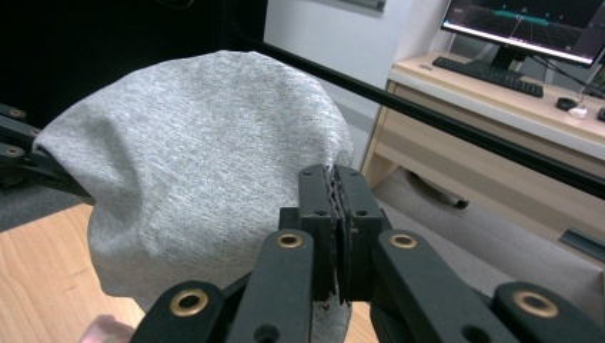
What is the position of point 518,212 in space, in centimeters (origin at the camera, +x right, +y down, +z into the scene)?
(82.3, 15.0, 116.2)

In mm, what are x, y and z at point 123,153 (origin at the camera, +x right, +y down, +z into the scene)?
(-91, -10, 158)

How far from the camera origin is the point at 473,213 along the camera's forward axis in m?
1.716

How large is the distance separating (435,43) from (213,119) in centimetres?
167.5

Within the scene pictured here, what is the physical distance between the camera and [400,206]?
1.683 m

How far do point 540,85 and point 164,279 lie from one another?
1.641 meters

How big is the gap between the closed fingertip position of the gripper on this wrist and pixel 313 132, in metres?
0.038

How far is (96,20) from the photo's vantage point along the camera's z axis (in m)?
0.996

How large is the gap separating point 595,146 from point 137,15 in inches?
60.44

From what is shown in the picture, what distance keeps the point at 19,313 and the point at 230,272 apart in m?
0.435

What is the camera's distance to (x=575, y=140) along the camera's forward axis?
93.9 centimetres

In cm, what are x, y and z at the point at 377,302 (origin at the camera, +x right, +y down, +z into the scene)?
(1.9, 3.2, 7.7)

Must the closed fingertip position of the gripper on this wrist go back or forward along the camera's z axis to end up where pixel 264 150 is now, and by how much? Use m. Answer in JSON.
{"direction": "forward", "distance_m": 0.033}

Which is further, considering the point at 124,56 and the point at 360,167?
the point at 360,167

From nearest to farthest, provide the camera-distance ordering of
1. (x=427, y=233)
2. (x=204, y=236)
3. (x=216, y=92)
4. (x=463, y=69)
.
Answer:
(x=204, y=236)
(x=216, y=92)
(x=463, y=69)
(x=427, y=233)

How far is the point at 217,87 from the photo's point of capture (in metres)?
0.165

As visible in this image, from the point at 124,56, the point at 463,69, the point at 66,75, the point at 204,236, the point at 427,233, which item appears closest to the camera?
the point at 204,236

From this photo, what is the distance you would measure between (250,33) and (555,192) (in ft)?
4.445

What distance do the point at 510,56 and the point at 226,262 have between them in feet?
5.410

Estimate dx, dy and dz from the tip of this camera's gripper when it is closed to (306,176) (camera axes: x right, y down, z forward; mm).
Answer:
(-7, -7, -3)

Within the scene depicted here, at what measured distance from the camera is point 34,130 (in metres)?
0.202

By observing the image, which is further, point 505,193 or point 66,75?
point 505,193

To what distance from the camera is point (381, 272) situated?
2.70 inches

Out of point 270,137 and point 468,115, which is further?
point 468,115

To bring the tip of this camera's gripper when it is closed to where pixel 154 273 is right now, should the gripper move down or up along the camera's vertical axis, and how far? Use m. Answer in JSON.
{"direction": "down", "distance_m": 0.043}

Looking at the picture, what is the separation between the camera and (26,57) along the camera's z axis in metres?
0.912

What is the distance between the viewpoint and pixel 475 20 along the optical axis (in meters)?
1.341
